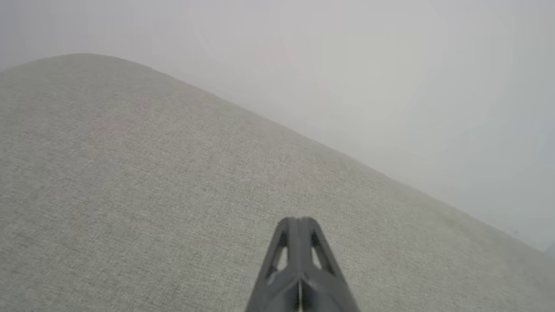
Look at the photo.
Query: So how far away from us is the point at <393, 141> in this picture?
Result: Looks like 26.8 inches.
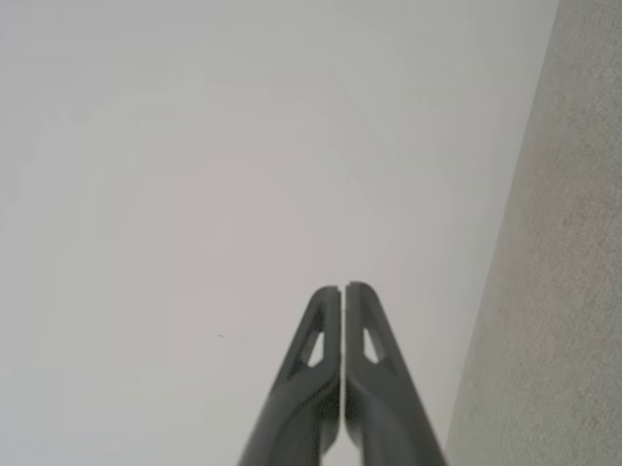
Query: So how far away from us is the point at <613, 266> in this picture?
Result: Looks like 9.4 inches.
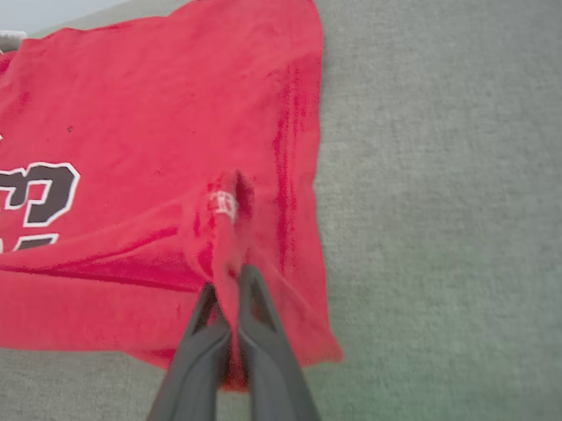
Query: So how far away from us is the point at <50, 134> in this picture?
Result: Looks like 8.8 inches.
